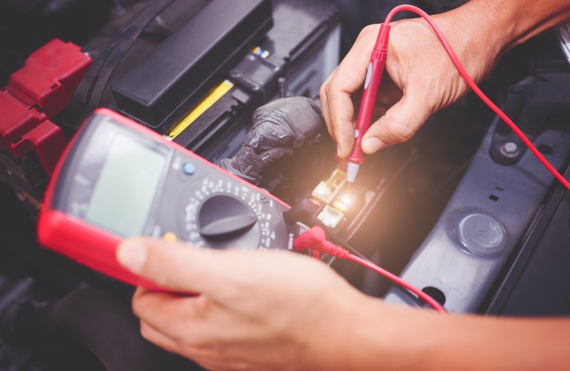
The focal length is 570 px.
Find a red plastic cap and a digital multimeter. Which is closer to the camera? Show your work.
Red plastic cap: pixel (50, 76), depth ~ 48.9 cm
Digital multimeter: pixel (149, 197), depth ~ 36.5 cm
Comparison: 36.5 < 48.9
Answer: digital multimeter
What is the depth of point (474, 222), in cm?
43.0
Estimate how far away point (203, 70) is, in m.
0.477
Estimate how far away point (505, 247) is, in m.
0.415
